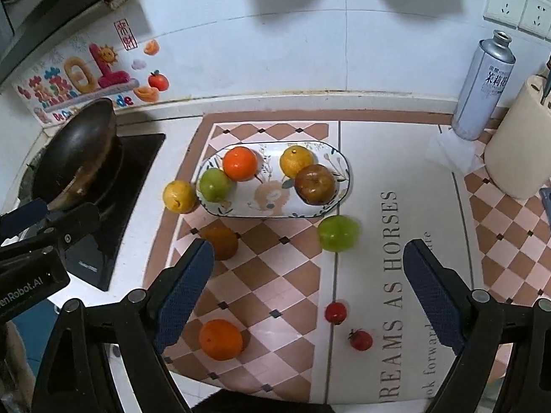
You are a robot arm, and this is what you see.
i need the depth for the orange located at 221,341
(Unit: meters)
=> Around 0.277 meters
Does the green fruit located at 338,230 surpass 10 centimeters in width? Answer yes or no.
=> No
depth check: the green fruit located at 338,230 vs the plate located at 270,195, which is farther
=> The plate
